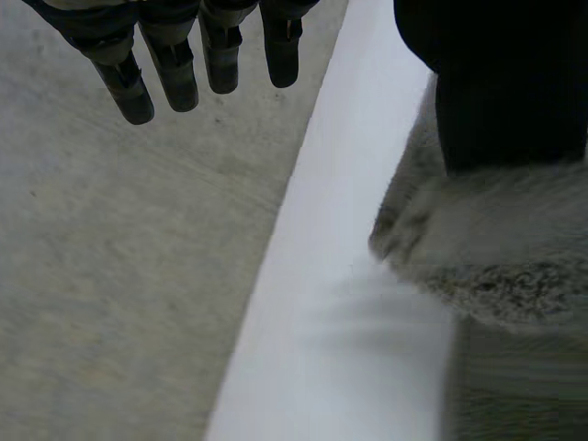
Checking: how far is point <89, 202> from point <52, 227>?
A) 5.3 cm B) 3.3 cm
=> A)
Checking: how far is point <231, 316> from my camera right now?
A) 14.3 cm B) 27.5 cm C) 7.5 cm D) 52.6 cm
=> D)
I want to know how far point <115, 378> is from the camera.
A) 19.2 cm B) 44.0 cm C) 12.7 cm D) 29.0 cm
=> B)
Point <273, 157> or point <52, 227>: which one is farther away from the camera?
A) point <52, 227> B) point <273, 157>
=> B)
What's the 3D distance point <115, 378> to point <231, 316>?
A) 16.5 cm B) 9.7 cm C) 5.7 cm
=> A)
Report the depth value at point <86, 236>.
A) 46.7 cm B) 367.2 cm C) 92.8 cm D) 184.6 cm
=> A)
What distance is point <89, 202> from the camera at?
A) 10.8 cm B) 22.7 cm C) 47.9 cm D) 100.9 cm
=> C)
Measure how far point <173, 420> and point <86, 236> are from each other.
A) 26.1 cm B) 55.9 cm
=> A)
